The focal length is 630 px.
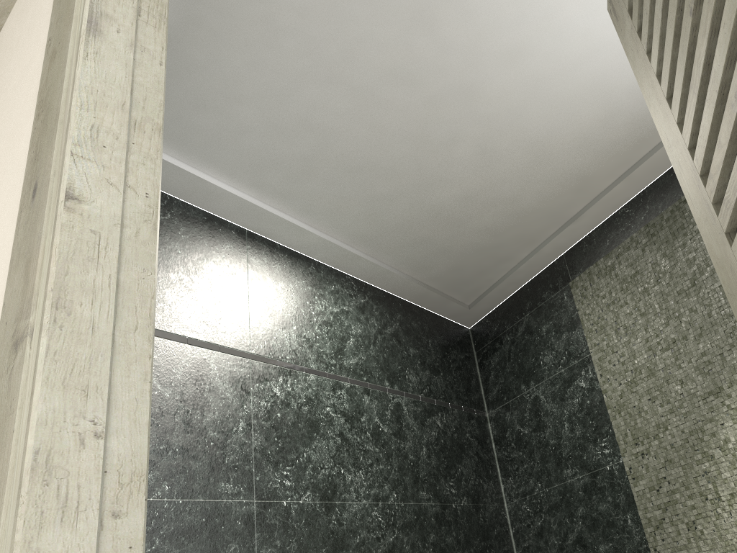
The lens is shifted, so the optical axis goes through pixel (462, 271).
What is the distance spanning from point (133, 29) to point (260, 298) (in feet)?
5.58

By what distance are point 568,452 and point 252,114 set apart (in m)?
2.33

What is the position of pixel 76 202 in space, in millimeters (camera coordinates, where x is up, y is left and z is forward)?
(100, 561, 914)

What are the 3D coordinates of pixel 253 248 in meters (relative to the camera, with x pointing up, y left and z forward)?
(0.10, 0.93, 2.81)

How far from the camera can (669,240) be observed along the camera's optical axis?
2.97 metres

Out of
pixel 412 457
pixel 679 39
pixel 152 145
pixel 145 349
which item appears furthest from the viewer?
pixel 412 457

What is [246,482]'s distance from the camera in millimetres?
2288

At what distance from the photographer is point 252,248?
2.81 metres

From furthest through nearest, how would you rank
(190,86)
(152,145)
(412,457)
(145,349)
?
(412,457), (190,86), (152,145), (145,349)

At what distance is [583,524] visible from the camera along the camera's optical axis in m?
3.26

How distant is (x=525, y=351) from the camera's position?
3805 mm

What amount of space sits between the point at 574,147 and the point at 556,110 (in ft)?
0.93

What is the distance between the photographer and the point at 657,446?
2908mm

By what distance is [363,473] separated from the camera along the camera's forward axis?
2.85m

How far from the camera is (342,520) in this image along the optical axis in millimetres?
2624

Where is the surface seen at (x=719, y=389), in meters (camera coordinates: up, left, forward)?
(-0.50, -1.09, 2.67)

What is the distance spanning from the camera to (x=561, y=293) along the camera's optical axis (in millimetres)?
3581

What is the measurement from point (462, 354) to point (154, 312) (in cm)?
323

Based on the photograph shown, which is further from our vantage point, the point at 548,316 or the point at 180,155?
the point at 548,316

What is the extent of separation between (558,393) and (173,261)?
2.11m

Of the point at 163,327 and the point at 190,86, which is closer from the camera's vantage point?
the point at 190,86

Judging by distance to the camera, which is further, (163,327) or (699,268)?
(699,268)

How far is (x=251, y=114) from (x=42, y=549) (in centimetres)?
180
